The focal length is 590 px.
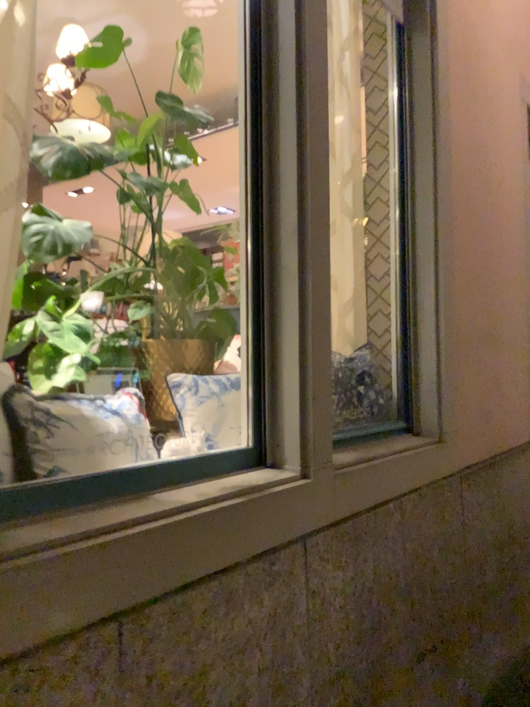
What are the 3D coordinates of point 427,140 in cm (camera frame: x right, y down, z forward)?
(71, -89, 257)

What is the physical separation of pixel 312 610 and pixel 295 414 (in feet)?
1.71

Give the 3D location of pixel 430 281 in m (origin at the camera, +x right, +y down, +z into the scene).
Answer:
(0.71, -0.27, 2.51)

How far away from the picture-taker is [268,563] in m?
1.44

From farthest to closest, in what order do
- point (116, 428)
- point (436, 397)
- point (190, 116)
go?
point (436, 397) → point (190, 116) → point (116, 428)

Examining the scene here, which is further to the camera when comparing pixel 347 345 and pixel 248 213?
pixel 347 345

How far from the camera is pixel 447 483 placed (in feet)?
8.05

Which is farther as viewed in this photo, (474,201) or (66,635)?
(474,201)

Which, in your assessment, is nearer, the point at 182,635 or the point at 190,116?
the point at 182,635

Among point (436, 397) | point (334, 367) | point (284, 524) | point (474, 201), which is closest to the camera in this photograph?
point (284, 524)

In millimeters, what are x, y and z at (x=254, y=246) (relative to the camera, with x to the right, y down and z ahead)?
(-29, -296, 1751)

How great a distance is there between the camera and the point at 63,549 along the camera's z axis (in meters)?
1.00

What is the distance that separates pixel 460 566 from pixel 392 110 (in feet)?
6.58

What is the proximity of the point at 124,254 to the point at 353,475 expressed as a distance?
1052mm

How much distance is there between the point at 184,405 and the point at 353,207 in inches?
60.8

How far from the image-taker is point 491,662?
2.80m

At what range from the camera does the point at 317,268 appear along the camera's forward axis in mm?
1660

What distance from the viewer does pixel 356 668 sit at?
5.73 feet

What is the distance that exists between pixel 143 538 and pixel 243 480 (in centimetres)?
40

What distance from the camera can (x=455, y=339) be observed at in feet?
8.69

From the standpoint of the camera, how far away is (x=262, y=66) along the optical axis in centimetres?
174

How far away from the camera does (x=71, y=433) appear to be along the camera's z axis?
1.30 metres

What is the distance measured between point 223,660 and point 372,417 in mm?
1294
